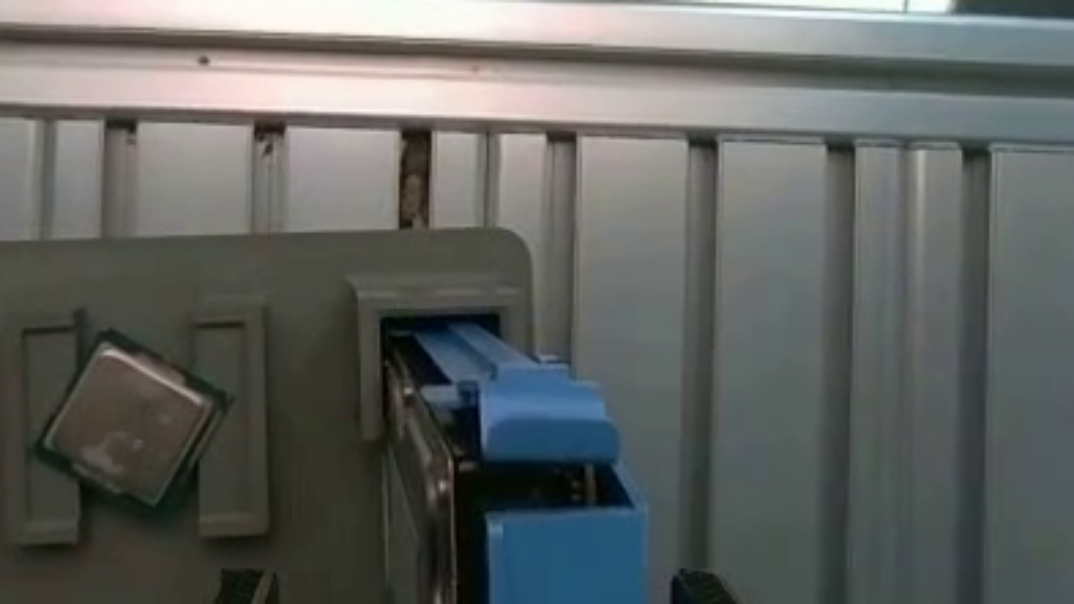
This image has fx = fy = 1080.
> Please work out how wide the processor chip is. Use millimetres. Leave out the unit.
37
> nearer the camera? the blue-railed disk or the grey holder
blue-railed disk
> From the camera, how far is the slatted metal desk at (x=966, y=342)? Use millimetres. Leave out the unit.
306
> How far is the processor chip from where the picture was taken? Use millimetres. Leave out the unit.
269
